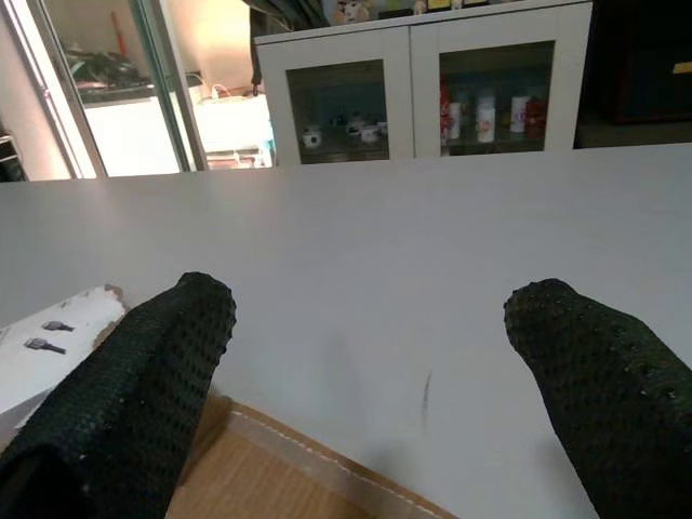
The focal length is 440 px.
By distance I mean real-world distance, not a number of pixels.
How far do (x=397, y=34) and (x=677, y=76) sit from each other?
1.886 feet

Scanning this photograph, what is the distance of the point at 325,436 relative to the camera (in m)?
0.198

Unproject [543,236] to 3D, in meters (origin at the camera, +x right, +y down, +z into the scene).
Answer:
(0.158, -0.014, 0.344)

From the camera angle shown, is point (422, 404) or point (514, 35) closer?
point (422, 404)

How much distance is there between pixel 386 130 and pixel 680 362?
3.387ft

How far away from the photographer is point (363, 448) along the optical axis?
19.0cm

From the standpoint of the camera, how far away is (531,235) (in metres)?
0.348

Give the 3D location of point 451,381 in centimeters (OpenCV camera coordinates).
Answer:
(5.4, 6.4, 21.8)

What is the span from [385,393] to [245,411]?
0.070 metres

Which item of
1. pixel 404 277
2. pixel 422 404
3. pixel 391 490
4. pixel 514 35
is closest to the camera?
pixel 391 490

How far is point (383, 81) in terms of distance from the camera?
0.967 m

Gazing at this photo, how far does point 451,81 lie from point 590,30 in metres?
0.277

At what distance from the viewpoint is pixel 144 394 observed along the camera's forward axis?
0.064 metres

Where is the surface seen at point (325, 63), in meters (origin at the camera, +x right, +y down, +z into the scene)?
(-0.041, -0.425, 0.962)

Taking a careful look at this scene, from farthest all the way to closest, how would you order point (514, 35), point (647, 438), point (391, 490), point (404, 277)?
point (514, 35) > point (404, 277) > point (391, 490) > point (647, 438)

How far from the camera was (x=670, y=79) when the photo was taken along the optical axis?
0.880 m

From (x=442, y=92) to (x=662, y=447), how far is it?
0.995 meters

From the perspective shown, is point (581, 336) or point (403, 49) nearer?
point (581, 336)

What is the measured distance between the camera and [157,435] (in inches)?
2.61

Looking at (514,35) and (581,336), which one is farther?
(514,35)

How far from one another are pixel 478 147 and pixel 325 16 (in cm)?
59.1

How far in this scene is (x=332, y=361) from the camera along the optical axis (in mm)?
243

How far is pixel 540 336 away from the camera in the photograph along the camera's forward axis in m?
0.091
